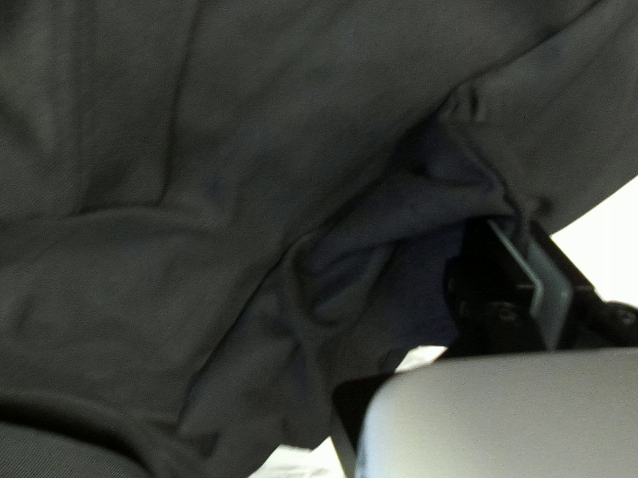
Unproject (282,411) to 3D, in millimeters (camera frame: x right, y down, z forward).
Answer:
(-19, 87, 248)

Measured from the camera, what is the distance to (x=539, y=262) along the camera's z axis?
0.415 ft

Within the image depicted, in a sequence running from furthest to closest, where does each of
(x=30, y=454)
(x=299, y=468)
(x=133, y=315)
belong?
(x=299, y=468), (x=30, y=454), (x=133, y=315)

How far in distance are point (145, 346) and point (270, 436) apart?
95 mm

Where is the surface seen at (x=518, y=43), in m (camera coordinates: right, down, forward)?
(0.069, -0.068, 0.173)

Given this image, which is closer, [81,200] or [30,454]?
[81,200]

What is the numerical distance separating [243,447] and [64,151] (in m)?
0.180

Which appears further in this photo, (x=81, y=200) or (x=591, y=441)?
(x=81, y=200)

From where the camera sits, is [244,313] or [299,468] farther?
[299,468]

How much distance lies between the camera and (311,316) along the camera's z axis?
7.88 inches

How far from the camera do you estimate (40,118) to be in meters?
0.127

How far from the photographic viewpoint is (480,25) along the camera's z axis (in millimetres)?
166

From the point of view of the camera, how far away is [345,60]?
0.518ft

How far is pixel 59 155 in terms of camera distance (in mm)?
134

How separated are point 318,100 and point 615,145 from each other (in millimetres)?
134

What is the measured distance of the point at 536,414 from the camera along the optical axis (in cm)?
6.9

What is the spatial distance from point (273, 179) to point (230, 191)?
16 millimetres

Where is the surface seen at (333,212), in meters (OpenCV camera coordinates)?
(0.006, -0.010, 0.195)

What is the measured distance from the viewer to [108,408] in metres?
0.234

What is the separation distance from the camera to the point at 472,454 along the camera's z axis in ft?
0.211

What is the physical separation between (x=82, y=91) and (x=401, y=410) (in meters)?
0.117

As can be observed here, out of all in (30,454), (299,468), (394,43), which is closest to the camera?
(394,43)

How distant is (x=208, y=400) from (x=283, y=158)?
118mm
